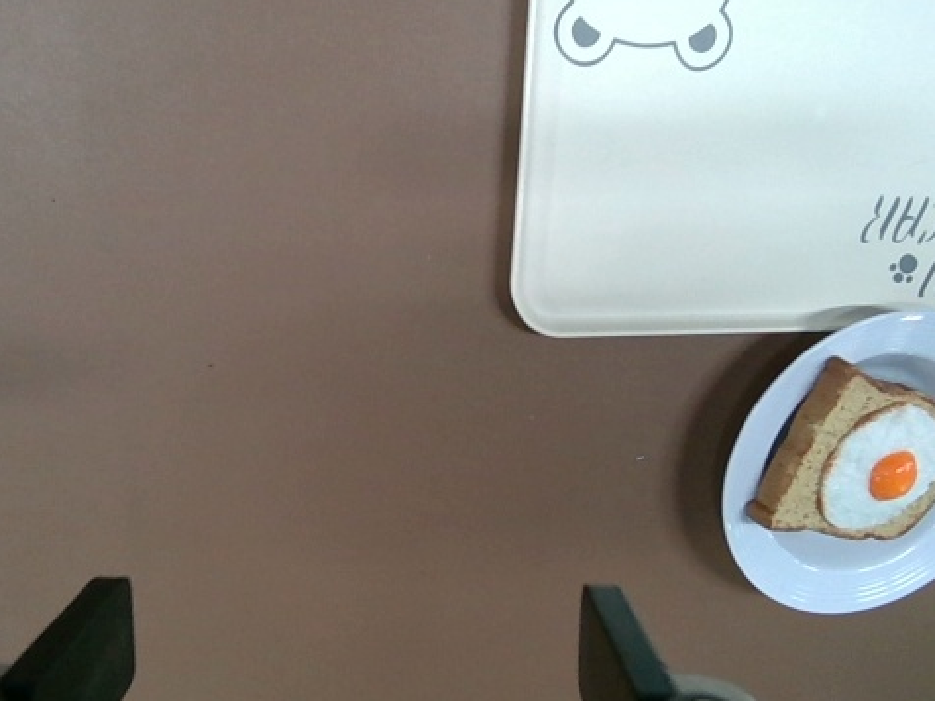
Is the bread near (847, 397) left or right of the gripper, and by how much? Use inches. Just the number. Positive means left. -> -10.9
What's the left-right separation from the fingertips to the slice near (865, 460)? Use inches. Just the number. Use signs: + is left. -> -11.8
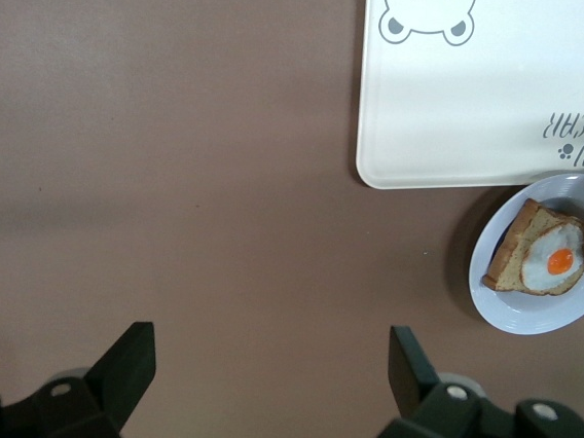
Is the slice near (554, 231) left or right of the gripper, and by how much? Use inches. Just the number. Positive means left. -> -12.2
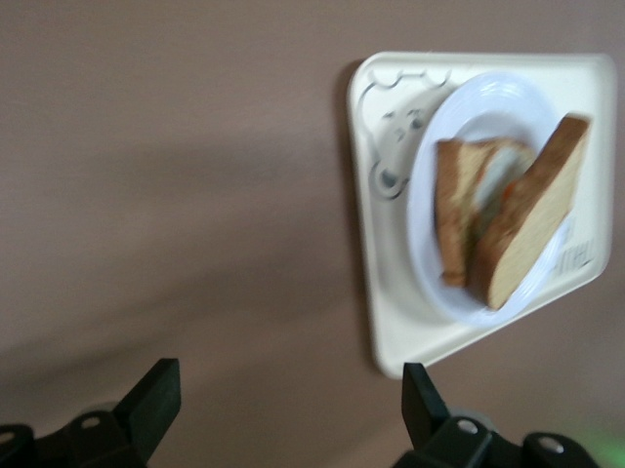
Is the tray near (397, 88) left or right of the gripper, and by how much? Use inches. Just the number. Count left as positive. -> -3.0
